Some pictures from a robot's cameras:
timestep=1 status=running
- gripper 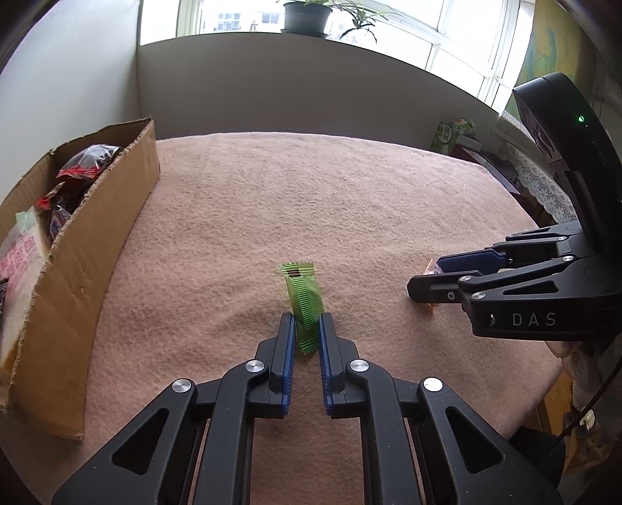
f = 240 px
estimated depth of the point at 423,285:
13 cm
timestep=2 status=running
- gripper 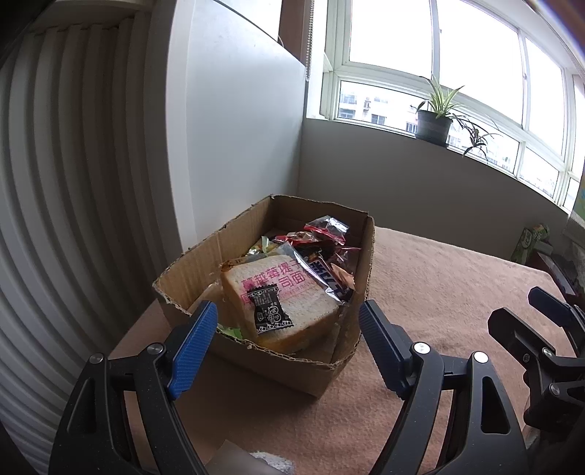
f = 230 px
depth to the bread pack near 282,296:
19 cm
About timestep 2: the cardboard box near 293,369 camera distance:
12 cm
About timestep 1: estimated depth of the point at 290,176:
22 cm
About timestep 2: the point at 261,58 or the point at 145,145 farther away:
The point at 261,58
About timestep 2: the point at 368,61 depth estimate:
103 cm
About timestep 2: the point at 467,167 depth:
59 cm
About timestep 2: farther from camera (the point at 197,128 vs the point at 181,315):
The point at 197,128
